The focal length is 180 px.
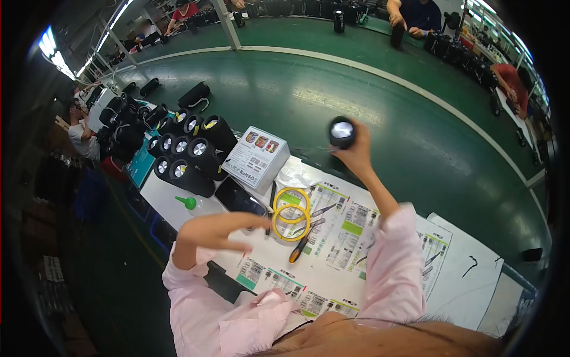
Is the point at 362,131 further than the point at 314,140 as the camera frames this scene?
No

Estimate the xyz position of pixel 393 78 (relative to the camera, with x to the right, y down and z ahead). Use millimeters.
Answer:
(486, -455, 586)

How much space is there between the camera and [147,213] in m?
1.048

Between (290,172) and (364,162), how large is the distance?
19.9 centimetres

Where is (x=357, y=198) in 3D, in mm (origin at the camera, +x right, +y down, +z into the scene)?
(197, 40, 444)

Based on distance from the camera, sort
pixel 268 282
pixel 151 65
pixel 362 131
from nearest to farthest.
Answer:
pixel 362 131 → pixel 268 282 → pixel 151 65

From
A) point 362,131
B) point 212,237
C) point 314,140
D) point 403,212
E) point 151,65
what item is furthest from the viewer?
point 151,65

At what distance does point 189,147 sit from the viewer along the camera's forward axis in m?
0.402

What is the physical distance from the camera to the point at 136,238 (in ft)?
3.953

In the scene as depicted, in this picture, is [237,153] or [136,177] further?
[136,177]

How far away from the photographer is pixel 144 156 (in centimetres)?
66.3

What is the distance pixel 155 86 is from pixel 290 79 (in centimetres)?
96.2

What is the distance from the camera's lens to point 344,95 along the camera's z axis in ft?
1.911

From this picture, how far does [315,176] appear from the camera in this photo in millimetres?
479

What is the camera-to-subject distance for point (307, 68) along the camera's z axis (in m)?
0.662

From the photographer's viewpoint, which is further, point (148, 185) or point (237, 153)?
point (148, 185)

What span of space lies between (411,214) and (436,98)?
0.650 m

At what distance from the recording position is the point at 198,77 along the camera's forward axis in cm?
79.9

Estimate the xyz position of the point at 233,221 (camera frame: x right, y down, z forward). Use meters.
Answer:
(-0.073, 0.058, 0.265)

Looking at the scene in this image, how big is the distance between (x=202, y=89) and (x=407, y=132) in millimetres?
832

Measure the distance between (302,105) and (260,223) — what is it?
18.02 inches

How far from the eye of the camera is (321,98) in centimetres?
58.8

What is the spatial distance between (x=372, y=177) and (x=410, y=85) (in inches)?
23.21
